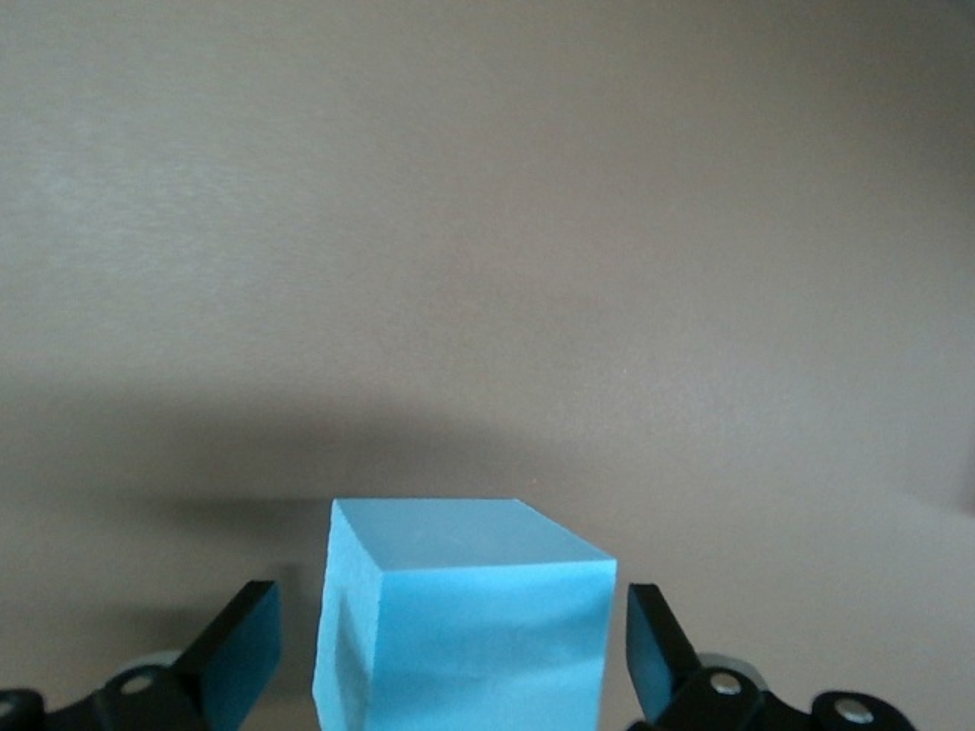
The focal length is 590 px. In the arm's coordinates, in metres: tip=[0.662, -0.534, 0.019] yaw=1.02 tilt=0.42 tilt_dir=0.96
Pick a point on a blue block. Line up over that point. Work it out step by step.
Blue block: at (465, 619)
Where the gripper would land: (455, 595)
Error right in the image ≈ -0.010 m
Error up in the image ≈ 0.013 m, after correcting for the viewing angle (in raw pixels, the point is below the landing spot)
Image right, in the arm's axes = (cos(yaw), sin(yaw)) = (cos(1.02), sin(1.02)) = (0.523, 0.852)
Image up, in the arm's axes = (-sin(yaw), cos(yaw)) = (-0.852, 0.523)
Move = error right × image right + error up × image up = -0.010 × (0.523, 0.852) + 0.013 × (-0.852, 0.523) = (-0.016, -0.002) m
New position = tip + move = (0.662, -0.534) + (-0.016, -0.002) = (0.646, -0.536) m
Distance to move = √((-0.016)² + (-0.002)²) = 0.016 m
Lined up already (within 0.02 m)? 0.016 < 0.02, so yes
